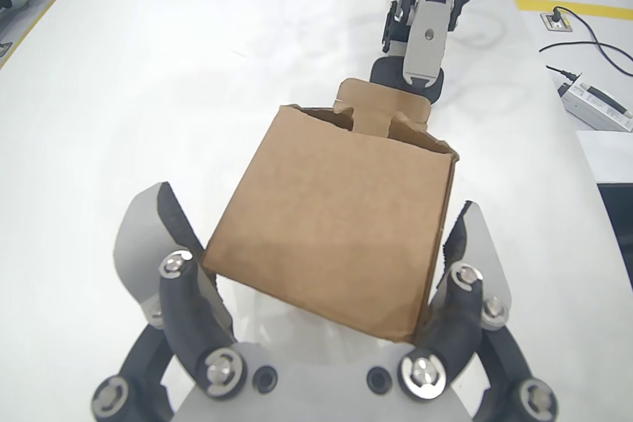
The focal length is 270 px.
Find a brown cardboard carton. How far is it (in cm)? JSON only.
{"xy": [332, 218], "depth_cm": 10.1}
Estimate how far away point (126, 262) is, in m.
0.075
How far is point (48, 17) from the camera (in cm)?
31.1
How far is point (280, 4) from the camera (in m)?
0.297
